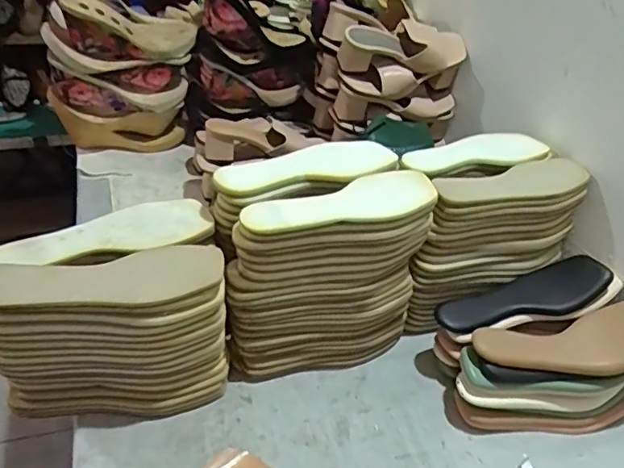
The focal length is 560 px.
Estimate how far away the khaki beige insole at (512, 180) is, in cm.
74.8
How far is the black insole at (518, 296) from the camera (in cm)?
74.0
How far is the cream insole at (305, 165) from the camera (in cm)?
69.5
